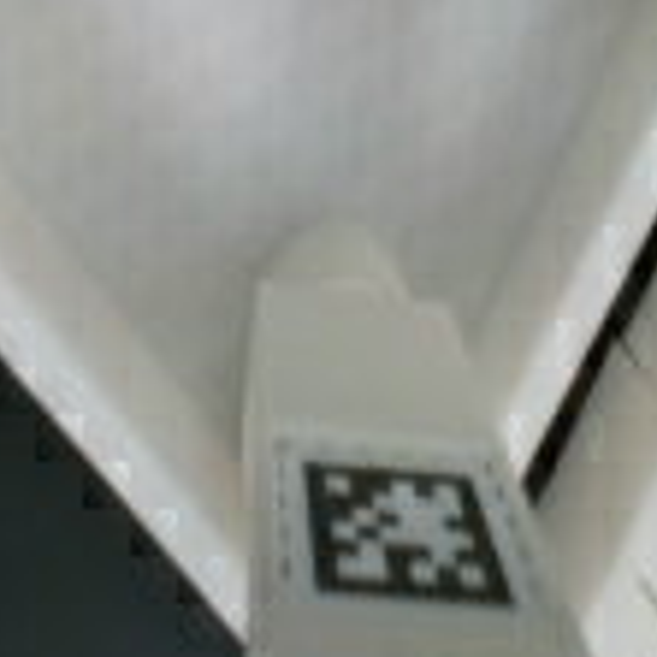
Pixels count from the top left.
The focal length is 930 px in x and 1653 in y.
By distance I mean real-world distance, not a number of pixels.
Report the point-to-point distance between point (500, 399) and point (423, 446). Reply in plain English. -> Roughly 5.3 centimeters.
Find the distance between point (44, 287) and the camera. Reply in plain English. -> Point (44, 287) sits about 15.2 centimeters away.
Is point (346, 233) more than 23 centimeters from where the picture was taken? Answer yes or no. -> no
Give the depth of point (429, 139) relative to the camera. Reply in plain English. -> Around 17.3 centimeters.
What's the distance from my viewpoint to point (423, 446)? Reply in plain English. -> I'd estimate 11.1 centimeters.
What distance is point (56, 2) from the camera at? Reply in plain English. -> Roughly 16.4 centimeters from the viewpoint.
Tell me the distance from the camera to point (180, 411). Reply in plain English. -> Around 16.8 centimeters.
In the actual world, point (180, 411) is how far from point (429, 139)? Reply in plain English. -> 5.3 centimeters or so.
